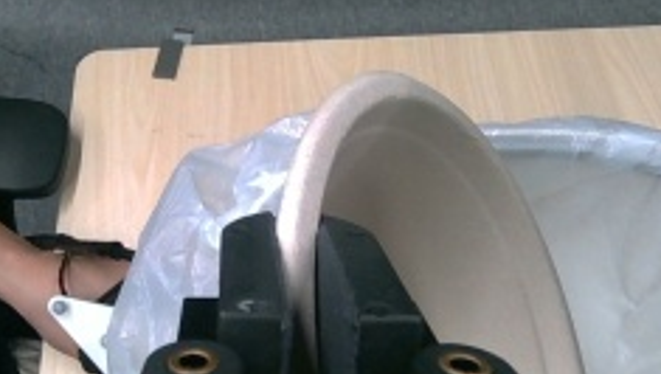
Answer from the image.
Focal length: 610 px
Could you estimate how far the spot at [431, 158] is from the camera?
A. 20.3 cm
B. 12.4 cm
A. 20.3 cm
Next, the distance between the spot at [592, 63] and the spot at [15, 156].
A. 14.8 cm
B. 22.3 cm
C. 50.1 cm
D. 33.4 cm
C. 50.1 cm
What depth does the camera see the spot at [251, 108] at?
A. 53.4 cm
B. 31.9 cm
A. 53.4 cm
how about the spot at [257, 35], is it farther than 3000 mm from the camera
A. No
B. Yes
A. No
